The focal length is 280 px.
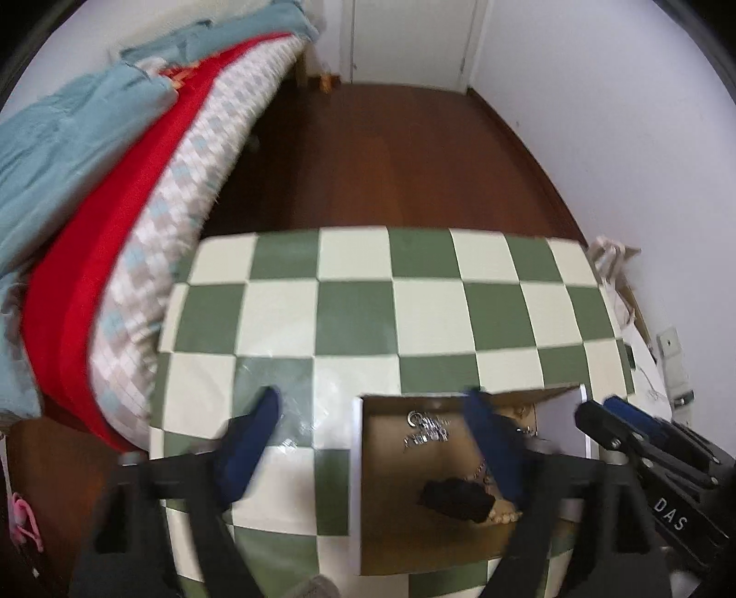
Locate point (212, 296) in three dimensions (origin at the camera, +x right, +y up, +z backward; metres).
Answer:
(-0.168, 0.017, -0.267)

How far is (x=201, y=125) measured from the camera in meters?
0.407

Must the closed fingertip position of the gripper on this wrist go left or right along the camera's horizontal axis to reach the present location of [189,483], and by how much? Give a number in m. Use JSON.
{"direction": "left", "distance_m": 0.050}

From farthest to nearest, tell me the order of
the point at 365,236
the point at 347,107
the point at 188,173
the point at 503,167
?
the point at 347,107 → the point at 503,167 → the point at 188,173 → the point at 365,236

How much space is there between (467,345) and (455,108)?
1.855 metres

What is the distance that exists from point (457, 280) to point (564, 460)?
246 mm

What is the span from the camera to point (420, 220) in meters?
0.938

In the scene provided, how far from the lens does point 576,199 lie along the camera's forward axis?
0.878 meters

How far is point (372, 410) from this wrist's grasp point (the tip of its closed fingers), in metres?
0.092

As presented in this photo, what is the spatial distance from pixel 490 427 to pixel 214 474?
9.0 cm

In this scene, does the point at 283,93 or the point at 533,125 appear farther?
the point at 283,93

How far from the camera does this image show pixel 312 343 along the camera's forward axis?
25.3 cm

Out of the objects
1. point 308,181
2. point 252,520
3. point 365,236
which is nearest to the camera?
point 252,520

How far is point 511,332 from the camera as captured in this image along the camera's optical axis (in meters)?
0.268

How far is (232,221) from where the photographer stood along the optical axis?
2.925 ft

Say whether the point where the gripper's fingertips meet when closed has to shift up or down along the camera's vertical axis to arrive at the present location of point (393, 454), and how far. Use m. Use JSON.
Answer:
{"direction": "down", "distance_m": 0.083}

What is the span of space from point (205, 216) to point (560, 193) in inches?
51.98

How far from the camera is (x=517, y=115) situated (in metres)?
1.134

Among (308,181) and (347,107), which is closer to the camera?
(308,181)

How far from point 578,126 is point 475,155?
0.557 metres

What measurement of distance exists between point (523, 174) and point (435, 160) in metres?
0.486

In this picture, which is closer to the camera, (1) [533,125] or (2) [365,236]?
(2) [365,236]

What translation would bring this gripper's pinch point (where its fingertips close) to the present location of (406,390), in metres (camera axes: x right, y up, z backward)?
(0.032, -0.034, -0.108)

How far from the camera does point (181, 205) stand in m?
0.332

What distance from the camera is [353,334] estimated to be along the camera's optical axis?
0.259m

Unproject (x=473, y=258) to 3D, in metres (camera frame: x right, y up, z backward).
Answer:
(0.118, 0.062, -0.306)

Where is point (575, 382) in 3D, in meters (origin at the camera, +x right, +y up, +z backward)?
(0.229, -0.078, -0.246)
